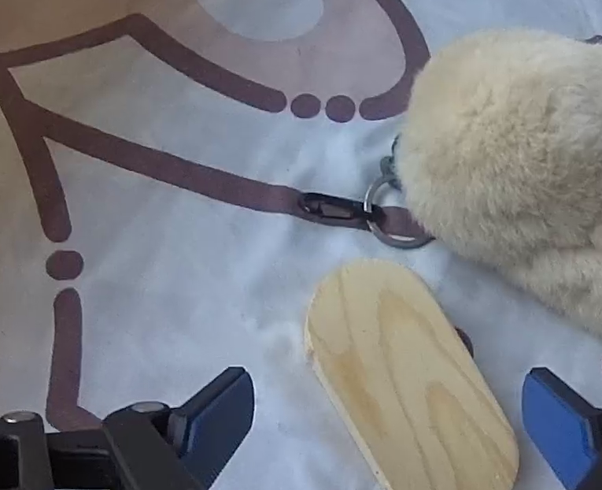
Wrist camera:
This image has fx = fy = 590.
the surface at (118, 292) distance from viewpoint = 8 inches
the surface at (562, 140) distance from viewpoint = 6 inches
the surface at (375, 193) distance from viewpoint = 9 inches
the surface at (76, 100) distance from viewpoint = 9 inches
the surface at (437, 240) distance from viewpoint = 8 inches
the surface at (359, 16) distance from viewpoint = 10 inches
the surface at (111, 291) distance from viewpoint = 8 inches
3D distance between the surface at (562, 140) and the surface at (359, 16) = 5 inches
